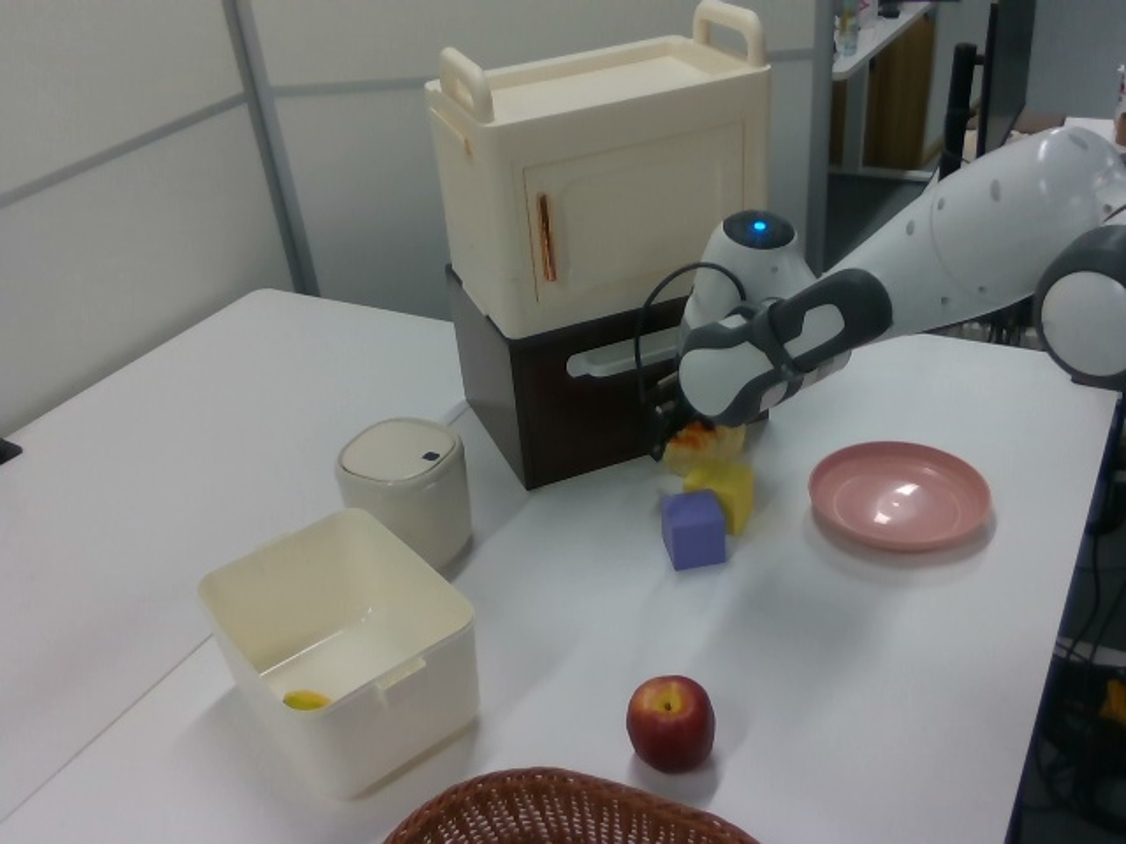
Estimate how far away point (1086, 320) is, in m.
0.657
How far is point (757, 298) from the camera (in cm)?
105.3
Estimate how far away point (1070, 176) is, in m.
0.722
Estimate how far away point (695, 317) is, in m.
1.115
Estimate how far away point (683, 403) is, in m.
1.210
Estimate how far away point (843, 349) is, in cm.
87.6
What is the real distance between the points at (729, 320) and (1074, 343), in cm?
38.3
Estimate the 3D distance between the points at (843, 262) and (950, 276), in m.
0.093
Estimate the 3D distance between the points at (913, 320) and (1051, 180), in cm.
15.6
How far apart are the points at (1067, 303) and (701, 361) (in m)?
0.375
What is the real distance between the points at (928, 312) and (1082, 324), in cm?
18.2
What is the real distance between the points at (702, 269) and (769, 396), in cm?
16.3
